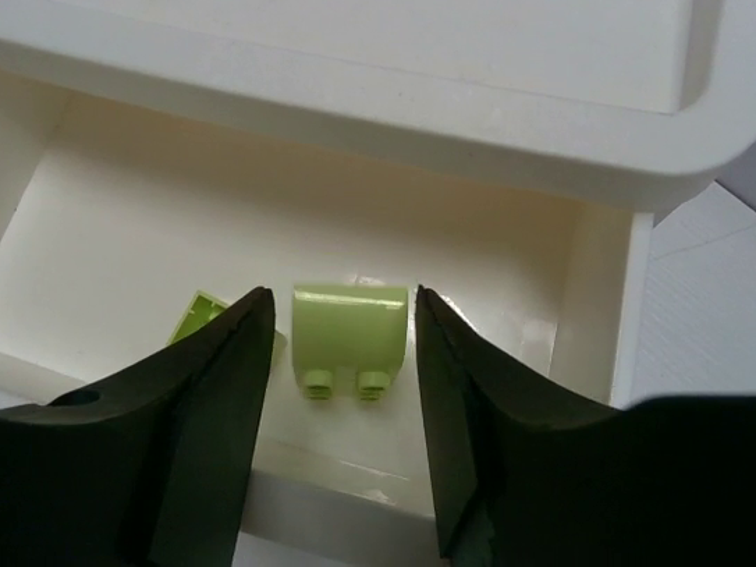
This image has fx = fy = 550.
Tell me whether the pale yellow-green brick at (350, 335) or the drawer at (89, 276) is closer to the end effector's fingertips. The pale yellow-green brick
